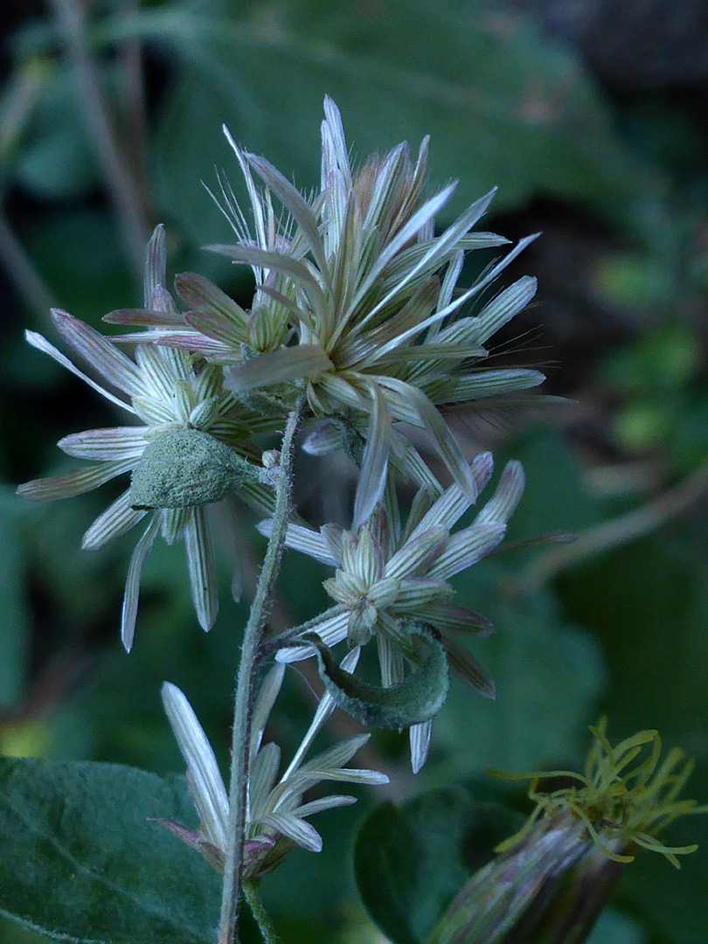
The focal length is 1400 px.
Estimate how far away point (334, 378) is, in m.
0.081
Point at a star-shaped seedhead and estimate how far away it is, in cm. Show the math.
Location: (357, 306)
Opposite edges: (221, 181), (470, 480)
Size in the image = √((470 − 221)² + (480 − 181)²) = 389 px
Actual size ≈ 2.3 cm
Depth = focal length × actual size / size in the image = 1400 × 2.3 / 389 = 8.3 cm
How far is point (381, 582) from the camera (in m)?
0.081
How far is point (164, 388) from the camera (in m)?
0.086
